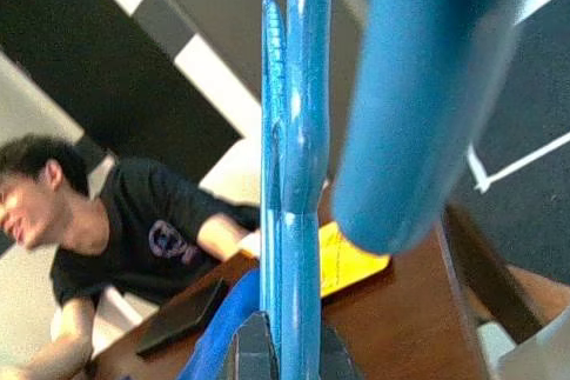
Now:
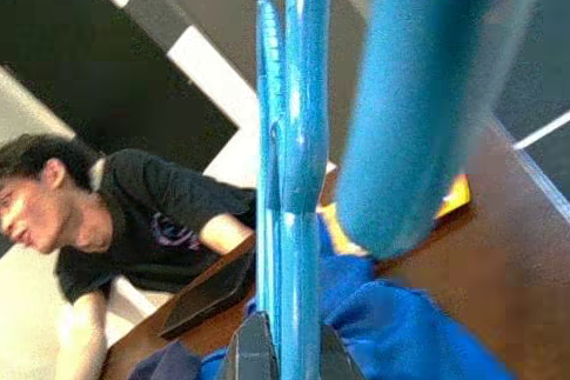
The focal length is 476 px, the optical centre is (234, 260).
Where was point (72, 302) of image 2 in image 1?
[62, 307]
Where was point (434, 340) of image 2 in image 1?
out of view
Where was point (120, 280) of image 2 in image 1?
[110, 290]
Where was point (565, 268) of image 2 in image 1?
[443, 346]
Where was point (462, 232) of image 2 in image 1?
[381, 294]
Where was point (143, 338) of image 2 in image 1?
[124, 350]
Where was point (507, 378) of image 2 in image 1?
out of view
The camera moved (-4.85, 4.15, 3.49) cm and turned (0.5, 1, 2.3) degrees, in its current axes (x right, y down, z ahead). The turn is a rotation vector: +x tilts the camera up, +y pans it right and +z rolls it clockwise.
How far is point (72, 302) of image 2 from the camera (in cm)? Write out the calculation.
Same point in image 1: (62, 307)
Lens distortion: small
Corrected for the turn = (62, 307) rotated by (-0.5, -1, -2.3) degrees = (55, 319)
Parallax in x = 55 - 72 = -17 px
Pixels from centre = 55 - 234 = -179 px
Depth = (focal length * move right - pixels from centre * move ahead) / parallax = (476 * (-4.85) - (-179) * 3.49) / (-17) = (-2308.6 - (-624.71)) / (-17) = -1683.89 / (-17) = 99.1 cm
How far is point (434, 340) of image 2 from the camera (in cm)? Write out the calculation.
Same point in image 1: out of view, so can't triangulate
Estimated depth: about 22.8 cm
